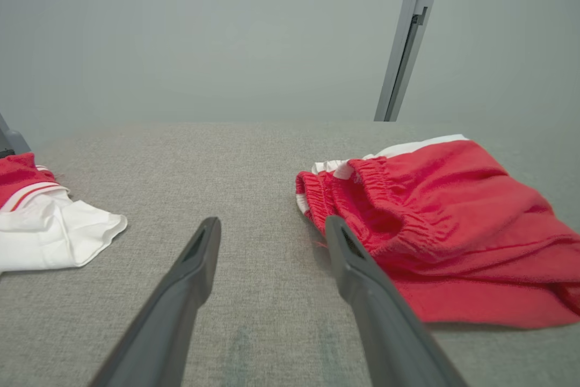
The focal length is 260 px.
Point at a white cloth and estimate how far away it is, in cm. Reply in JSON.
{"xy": [49, 235], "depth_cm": 18.6}
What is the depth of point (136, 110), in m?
0.639
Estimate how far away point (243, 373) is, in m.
0.136
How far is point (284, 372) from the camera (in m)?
0.137
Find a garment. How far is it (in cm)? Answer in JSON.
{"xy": [469, 242], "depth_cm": 13.4}
